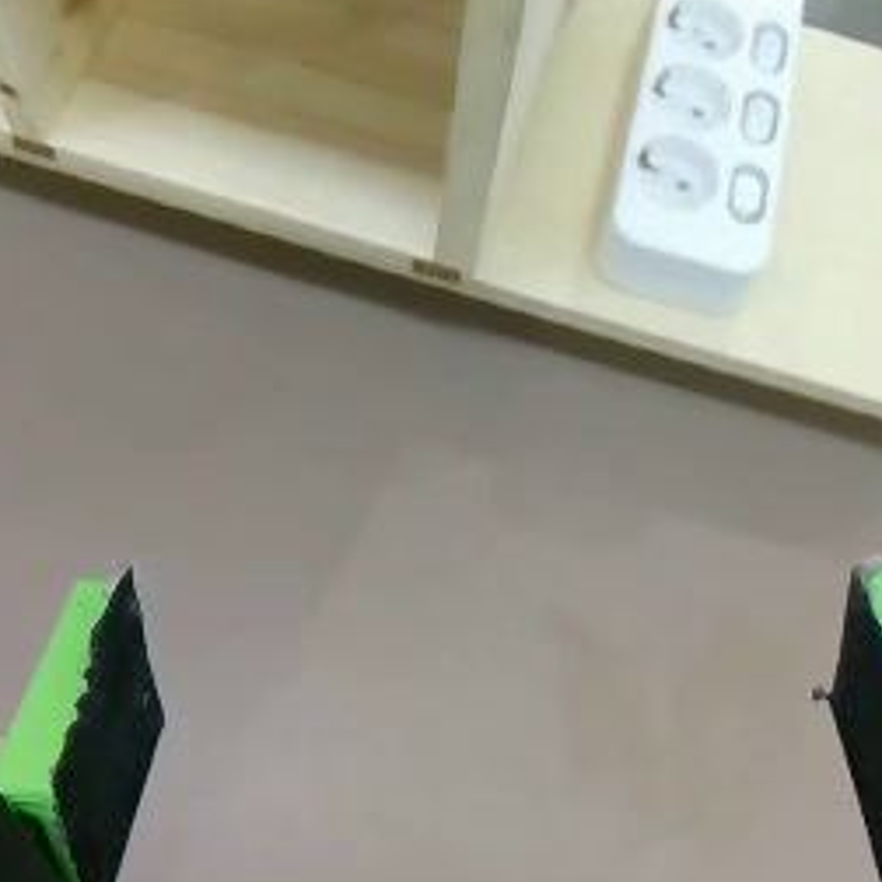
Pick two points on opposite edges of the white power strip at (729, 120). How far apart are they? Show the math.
True size ≈ 6.9 cm
Edge pixels: (635, 101), (786, 133)
Size in the image = √((786 − 635)² + (133 − 101)²) = 154 px
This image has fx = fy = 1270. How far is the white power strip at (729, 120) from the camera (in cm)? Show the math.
Distance = focal length × true size / size in the image = 1270 × 6.9 / 154 = 56.9 cm
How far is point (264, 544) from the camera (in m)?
0.532
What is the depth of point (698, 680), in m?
0.519
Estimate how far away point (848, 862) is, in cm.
48.3
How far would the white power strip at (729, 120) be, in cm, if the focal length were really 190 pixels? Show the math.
Distance = focal length × true size / size in the image = 190 × 6.9 / 154 = 8.5 cm
